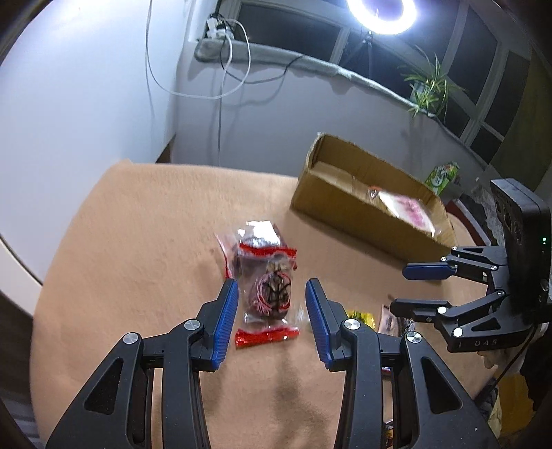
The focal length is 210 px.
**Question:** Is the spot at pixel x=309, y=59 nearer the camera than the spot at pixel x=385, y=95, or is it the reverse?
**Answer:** The spot at pixel x=309, y=59 is closer to the camera.

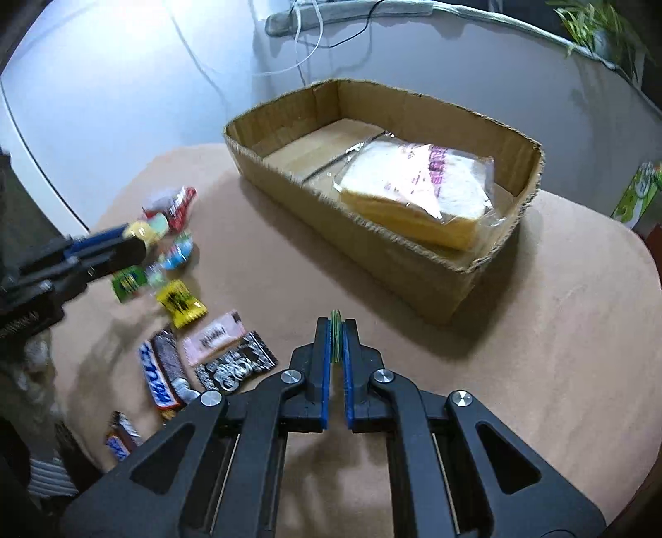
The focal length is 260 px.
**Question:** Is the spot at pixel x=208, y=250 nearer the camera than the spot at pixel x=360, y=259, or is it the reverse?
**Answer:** The spot at pixel x=360, y=259 is closer to the camera.

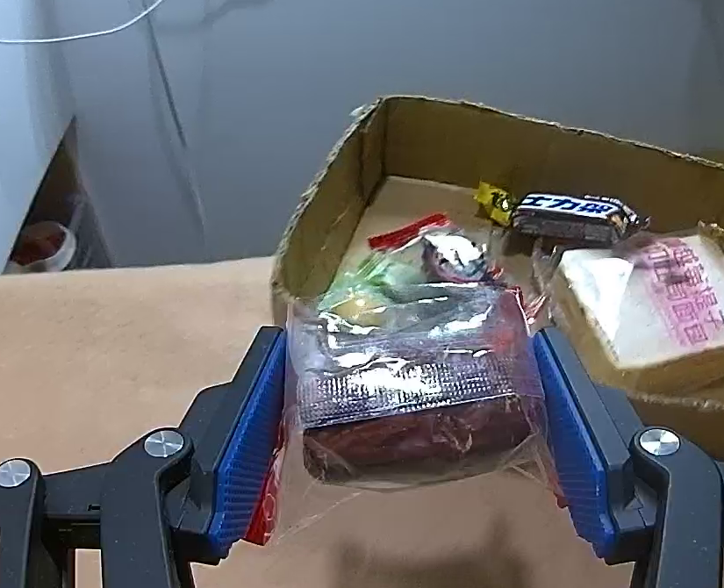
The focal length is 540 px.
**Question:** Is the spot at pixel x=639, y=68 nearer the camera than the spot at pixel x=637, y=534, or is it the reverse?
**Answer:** The spot at pixel x=637, y=534 is closer to the camera.

